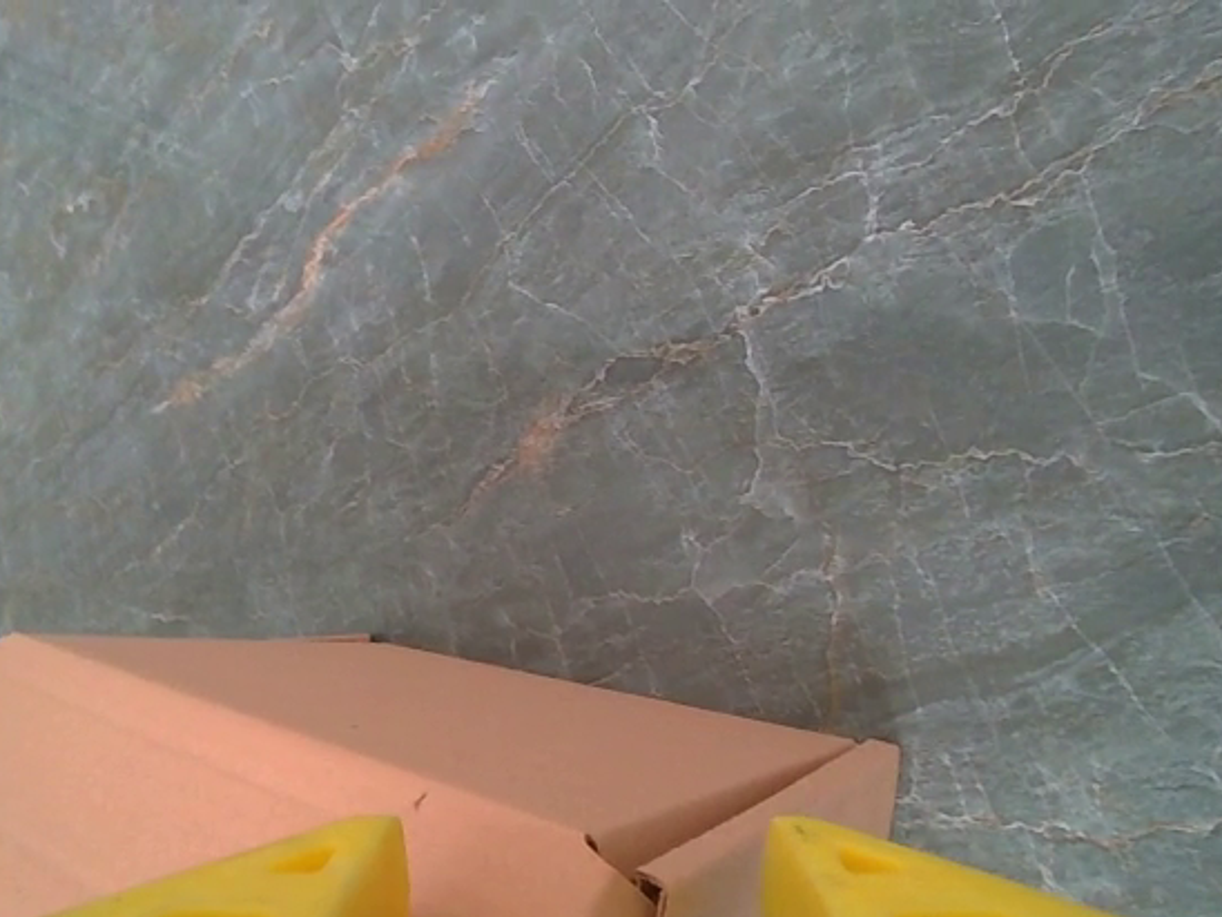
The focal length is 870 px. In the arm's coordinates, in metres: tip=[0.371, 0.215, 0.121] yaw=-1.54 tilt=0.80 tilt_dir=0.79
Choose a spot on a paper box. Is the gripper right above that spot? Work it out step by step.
Paper box: at (585, 824)
Spot straight below the gripper: (585, 856)
Offset right in the image ~ -0.002 m
Offset up in the image ~ 0.003 m
Image right, in the arm's axes = (cos(yaw), sin(yaw)) = (cos(-1.54), sin(-1.54)) = (0.031, -1.000)
Image up, in the arm's axes = (-sin(yaw), cos(yaw)) = (1.000, 0.031)
Move = offset right * image right + offset up * image up = -0.002 * (0.031, -1.000) + 0.003 * (1.000, 0.031) = (0.003, 0.002) m
Target = tip + move = (0.371, 0.215) + (0.003, 0.002) = (0.374, 0.217) m
Length of the move = sqrt(0.003**2 + 0.002**2) = 0.004 m
Lined up (within 0.02 m)? 0.004 < 0.02, so yes
